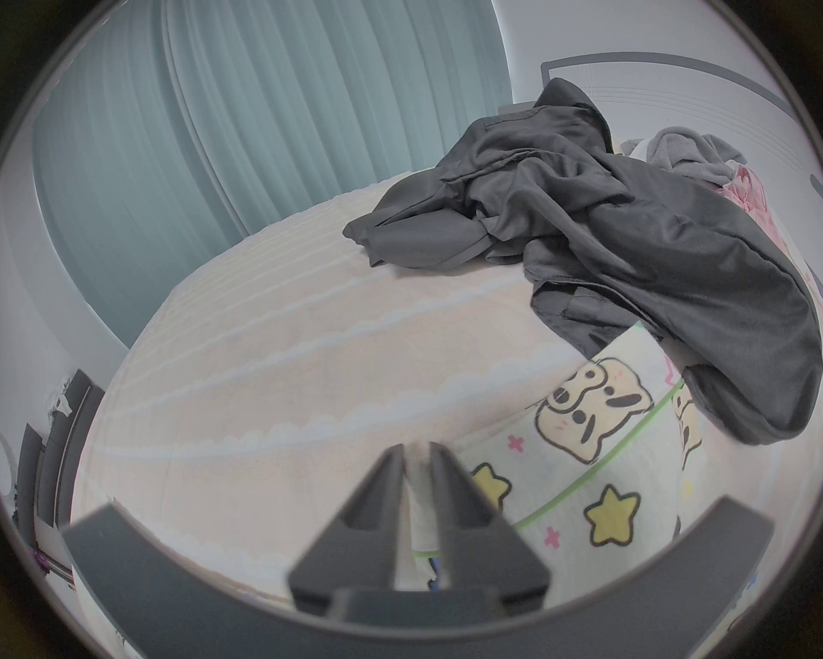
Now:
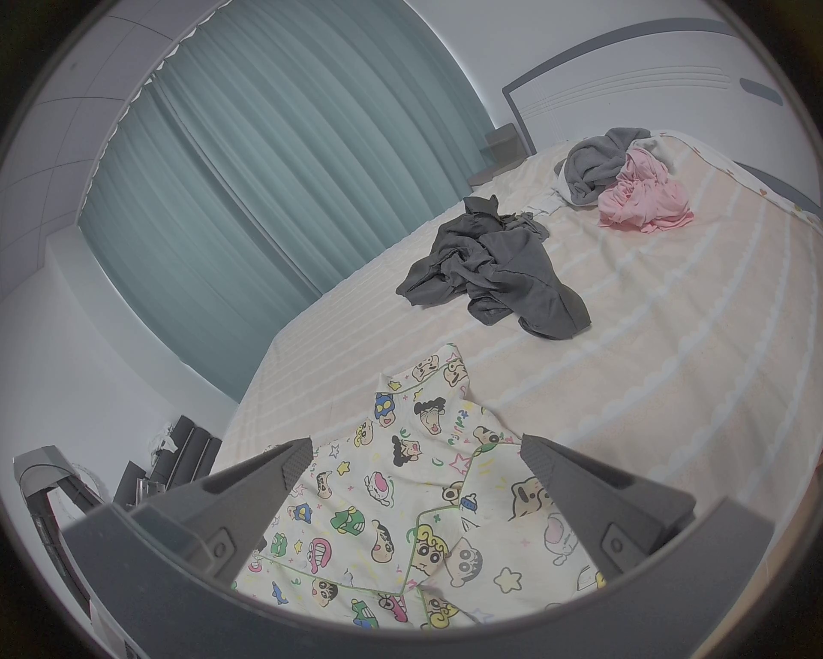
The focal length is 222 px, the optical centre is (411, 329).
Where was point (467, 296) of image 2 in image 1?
[520, 273]
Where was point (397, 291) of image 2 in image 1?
[348, 231]
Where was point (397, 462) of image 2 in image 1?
out of view
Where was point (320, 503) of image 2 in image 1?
out of view
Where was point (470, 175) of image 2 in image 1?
hidden
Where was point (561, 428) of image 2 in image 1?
out of view
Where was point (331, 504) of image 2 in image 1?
out of view
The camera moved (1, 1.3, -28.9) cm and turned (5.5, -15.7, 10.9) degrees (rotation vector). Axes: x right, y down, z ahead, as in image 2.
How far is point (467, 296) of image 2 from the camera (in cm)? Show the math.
Match in image 1: (520, 273)
Lens distortion: small
Corrected for the turn = (520, 273) rotated by (-5.5, 15.7, -10.9) degrees = (591, 258)
Disparity in x = 591 - 467 = 124 px
Pixels from centre = 591 - 411 = 180 px
Depth = (focal length * move right - pixels from centre * move ahead) / disparity = (222 * 1 - 180 * (-28.9)) / 124 = (222 - (-5202)) / 124 = 5424 / 124 = 43.7 cm
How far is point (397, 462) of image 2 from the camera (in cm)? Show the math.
Match in image 1: out of view, so can't triangulate
Depth by eye ~ 25.8 cm
